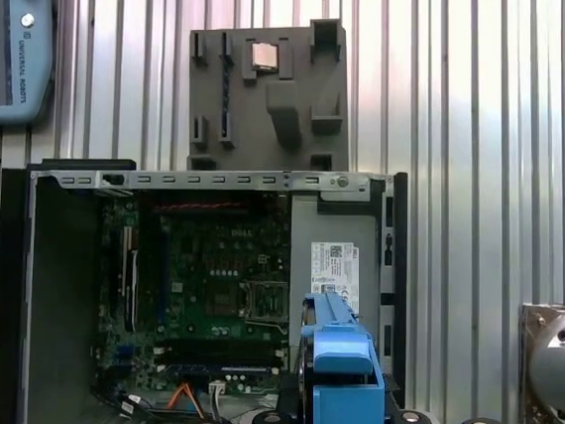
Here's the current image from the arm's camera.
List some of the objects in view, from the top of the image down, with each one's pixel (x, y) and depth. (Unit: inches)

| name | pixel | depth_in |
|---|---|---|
| small silver metal part | [28, 20] | 19.4 |
| small silver metal part | [264, 55] | 20.0 |
| green motherboard | [195, 292] | 19.5 |

